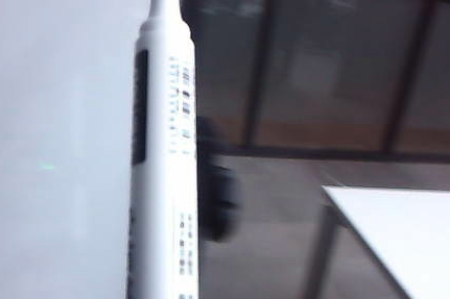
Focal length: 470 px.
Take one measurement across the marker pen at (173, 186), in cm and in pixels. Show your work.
Physical size ~ 1.4 cm
Edge pixels: (132, 185), (196, 187)
Size in pixels = sqrt((196 - 132)**2 + (187 - 185)**2) = 64 px
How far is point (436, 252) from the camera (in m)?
0.98
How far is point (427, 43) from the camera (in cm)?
322.4
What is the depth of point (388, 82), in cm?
330.0
